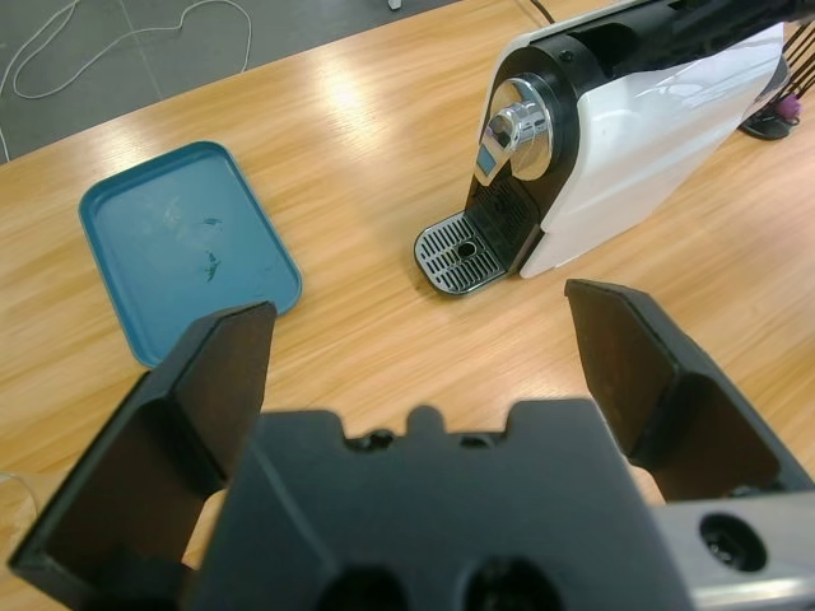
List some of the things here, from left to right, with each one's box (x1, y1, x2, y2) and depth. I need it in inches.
1. blue plastic tray: [79, 141, 302, 367]; 15.9 in
2. white coffee machine: [415, 0, 800, 295]; 8.8 in

